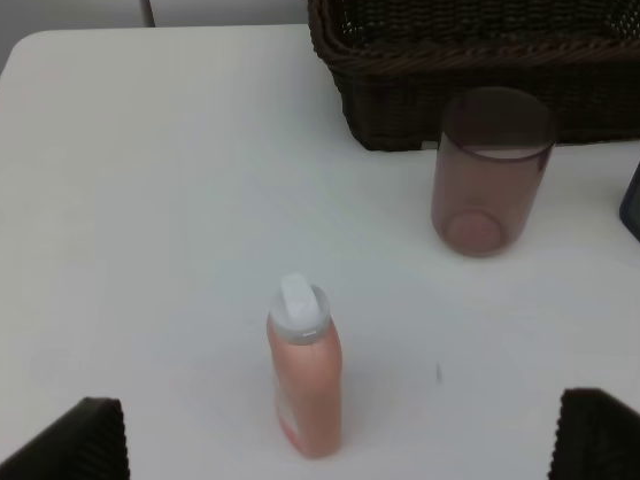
Say which is nearer to the lens: the point at x=436, y=325 or the pink bottle near x=306, y=380. The pink bottle near x=306, y=380 sits closer.
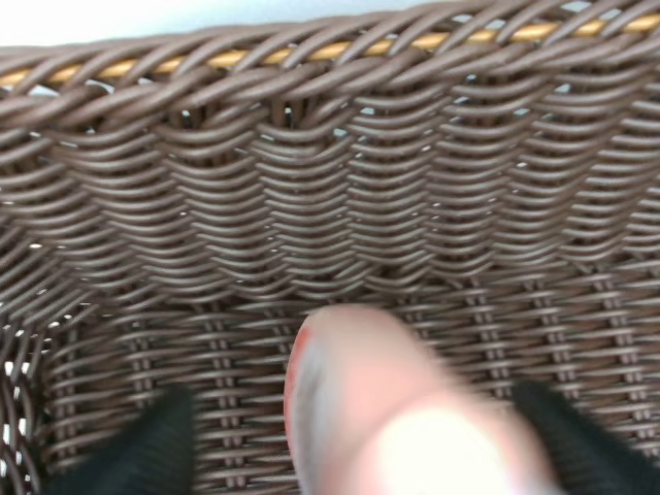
Say which is nearer to the lens: the point at x=510, y=40 or the point at x=547, y=216. The point at x=510, y=40 sits closer.
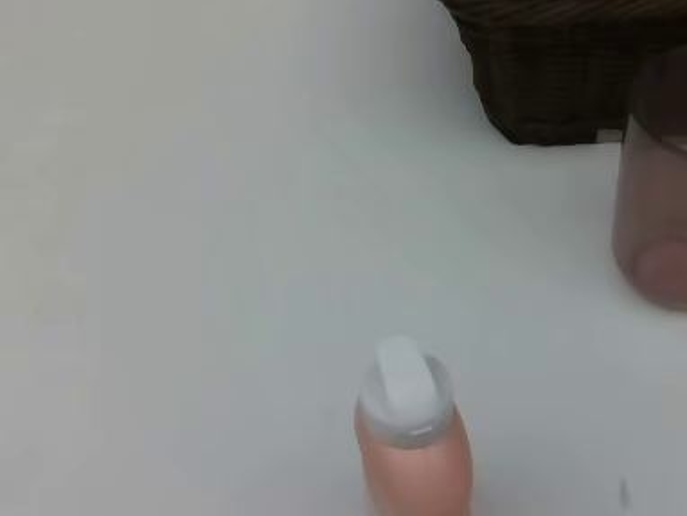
Say which is nearer to the lens: the pink bottle near x=418, y=491 or the point at x=222, y=346. The pink bottle near x=418, y=491 sits closer.
